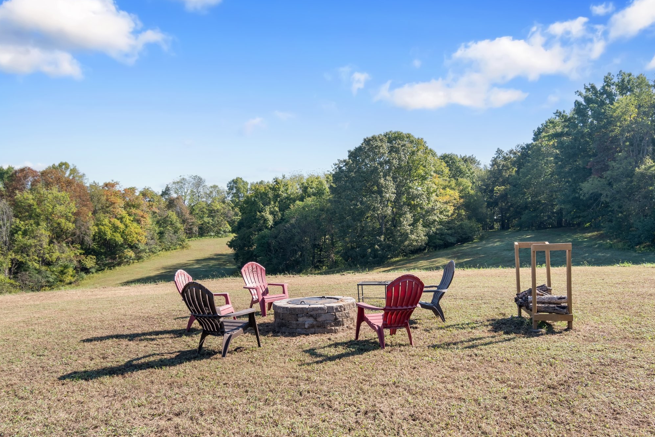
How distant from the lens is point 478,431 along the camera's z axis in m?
3.25

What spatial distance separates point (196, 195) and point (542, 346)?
69.7 meters

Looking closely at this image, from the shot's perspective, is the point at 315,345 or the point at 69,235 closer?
the point at 315,345

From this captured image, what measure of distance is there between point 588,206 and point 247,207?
27.1 meters

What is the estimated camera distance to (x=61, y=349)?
618 centimetres

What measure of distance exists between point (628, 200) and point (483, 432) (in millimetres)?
27565

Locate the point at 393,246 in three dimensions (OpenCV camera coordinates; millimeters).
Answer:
(4491, 1918, 28364)

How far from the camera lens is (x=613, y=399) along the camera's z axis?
3.72 meters

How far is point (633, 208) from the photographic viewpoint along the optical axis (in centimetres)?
2436

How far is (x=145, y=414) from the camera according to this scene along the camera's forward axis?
150 inches

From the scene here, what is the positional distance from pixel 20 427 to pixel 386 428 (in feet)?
10.4

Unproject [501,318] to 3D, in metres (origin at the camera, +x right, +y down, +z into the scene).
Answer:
(2.90, 1.67, 6.90)

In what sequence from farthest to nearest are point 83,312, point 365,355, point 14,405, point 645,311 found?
point 83,312 > point 645,311 > point 365,355 > point 14,405

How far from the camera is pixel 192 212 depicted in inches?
2246

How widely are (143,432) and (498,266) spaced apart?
21110mm

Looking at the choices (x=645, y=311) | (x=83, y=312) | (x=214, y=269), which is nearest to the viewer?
(x=645, y=311)

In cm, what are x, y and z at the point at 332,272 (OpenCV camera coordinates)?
(29, 324, 2504)

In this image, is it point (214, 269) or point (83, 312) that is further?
point (214, 269)

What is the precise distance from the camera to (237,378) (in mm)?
4635

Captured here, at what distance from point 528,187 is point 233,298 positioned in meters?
34.3

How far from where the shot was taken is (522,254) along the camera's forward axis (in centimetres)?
2606

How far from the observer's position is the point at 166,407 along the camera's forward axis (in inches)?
155

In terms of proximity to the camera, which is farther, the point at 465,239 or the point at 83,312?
the point at 465,239
